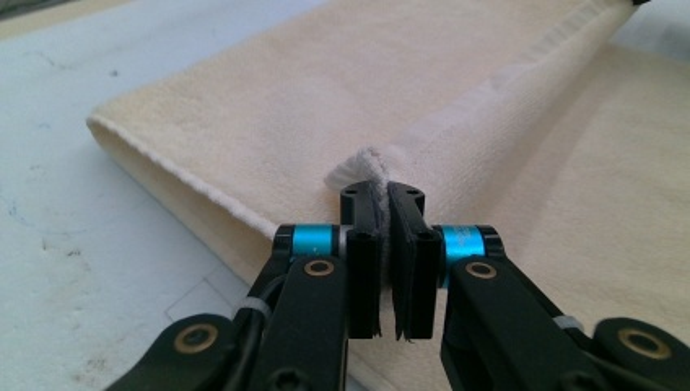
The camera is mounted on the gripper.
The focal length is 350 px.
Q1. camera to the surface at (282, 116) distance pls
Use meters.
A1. ~0.21 m

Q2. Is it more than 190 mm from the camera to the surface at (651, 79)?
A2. yes

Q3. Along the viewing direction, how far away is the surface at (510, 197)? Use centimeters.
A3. ~19 cm

